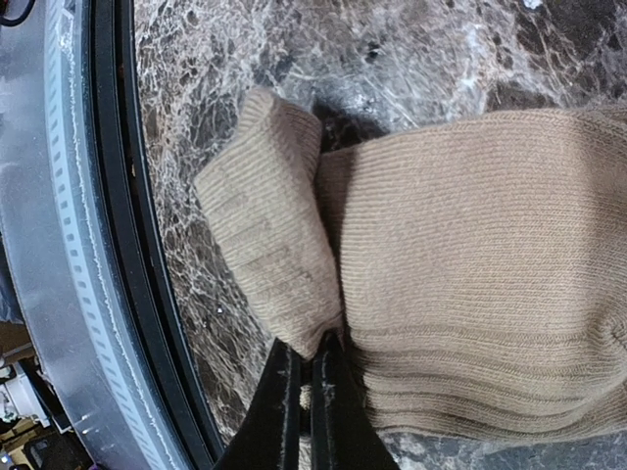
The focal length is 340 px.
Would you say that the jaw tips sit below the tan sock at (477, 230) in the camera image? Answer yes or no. yes
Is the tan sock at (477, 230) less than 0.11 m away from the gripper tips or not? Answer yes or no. yes
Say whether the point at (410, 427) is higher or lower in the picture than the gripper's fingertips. lower
